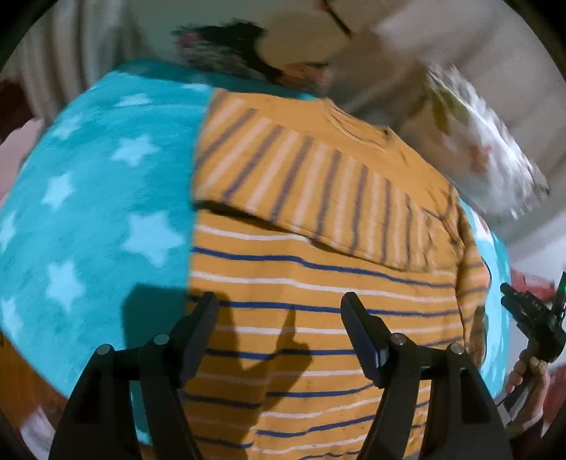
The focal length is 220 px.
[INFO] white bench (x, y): White bench not visible.
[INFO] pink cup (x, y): Not in view.
[INFO] direct distance the surface at column 310, row 336–the orange shirt at column 318, row 283 (cm): 5
